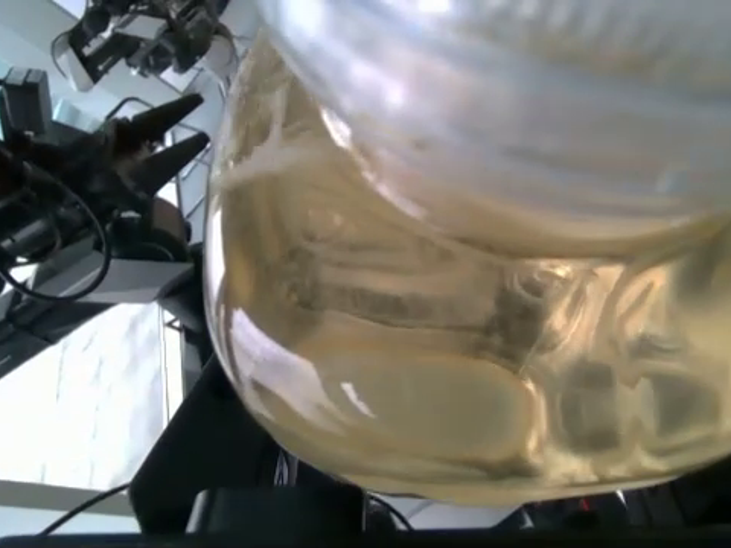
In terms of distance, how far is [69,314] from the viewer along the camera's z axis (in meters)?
0.542

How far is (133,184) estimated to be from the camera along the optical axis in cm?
54.8

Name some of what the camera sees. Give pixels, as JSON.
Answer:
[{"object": "bottle", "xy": [521, 305]}]

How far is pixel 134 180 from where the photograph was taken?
552 millimetres

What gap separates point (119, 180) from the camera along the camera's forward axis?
0.531 metres

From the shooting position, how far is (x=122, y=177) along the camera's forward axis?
0.535 meters

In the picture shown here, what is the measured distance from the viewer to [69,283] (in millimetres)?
537

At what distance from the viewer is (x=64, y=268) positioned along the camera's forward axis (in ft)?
1.745
